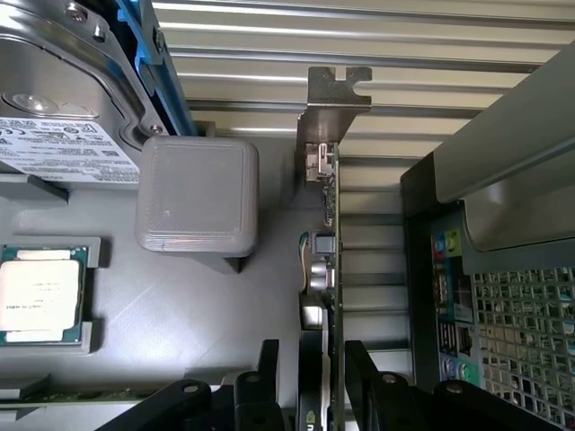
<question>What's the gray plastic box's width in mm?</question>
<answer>28 millimeters.</answer>
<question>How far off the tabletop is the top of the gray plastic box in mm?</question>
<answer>143 millimeters.</answer>
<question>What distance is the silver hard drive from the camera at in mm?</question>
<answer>119 millimeters.</answer>
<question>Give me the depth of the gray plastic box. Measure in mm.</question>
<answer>82 millimeters.</answer>
